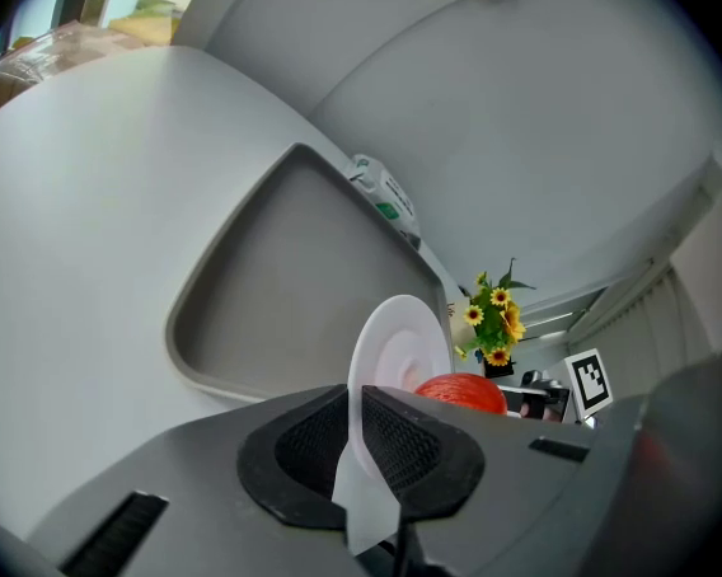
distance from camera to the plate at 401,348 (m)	0.14
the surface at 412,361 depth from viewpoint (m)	0.14
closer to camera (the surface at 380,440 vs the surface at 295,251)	surface at 380,440
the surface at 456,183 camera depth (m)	0.50
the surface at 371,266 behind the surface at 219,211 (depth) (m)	0.12
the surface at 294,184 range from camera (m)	0.19
